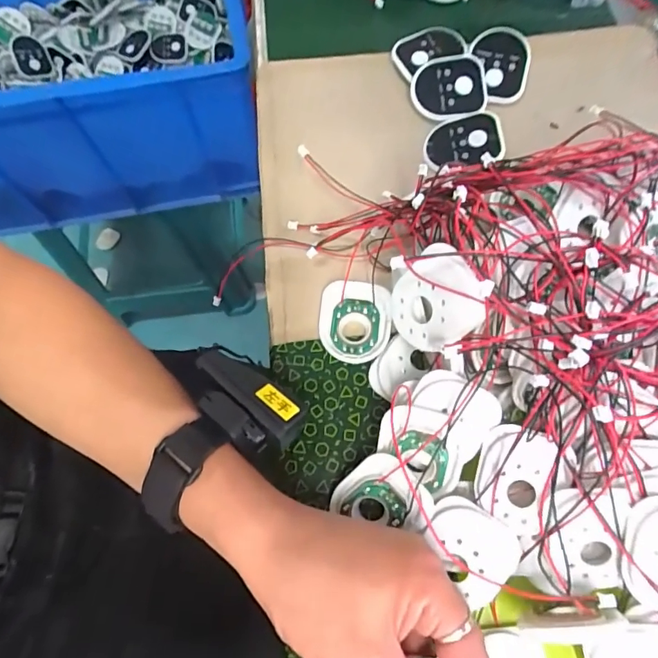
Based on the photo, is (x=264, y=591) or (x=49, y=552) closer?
(x=264, y=591)

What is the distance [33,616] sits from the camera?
353mm

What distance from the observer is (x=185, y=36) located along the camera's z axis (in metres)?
0.783

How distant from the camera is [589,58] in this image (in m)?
0.373

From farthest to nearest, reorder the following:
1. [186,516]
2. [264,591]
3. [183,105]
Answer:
1. [183,105]
2. [186,516]
3. [264,591]

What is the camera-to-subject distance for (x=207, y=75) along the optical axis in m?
0.483

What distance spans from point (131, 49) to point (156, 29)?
0.059 metres

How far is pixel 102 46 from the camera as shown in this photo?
2.538 ft

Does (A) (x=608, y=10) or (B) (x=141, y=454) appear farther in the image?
(A) (x=608, y=10)

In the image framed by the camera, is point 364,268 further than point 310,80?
No

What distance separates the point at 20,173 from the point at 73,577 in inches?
19.85

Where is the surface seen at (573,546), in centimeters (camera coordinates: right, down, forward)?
(12.7, 11.2, 24.0)

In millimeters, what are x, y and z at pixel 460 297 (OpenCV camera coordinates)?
(65, -16, 231)

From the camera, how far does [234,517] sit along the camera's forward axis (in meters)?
0.223

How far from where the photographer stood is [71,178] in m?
0.631

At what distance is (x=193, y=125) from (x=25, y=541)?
0.463 m

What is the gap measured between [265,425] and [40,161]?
0.545 m

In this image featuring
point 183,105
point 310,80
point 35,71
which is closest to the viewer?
point 310,80

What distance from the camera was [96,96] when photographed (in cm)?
48.9

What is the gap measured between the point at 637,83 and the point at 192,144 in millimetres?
481

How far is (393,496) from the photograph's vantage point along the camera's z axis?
0.861ft

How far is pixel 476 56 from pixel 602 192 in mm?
185

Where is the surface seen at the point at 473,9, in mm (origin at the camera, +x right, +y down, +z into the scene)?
(128, -282, 409)
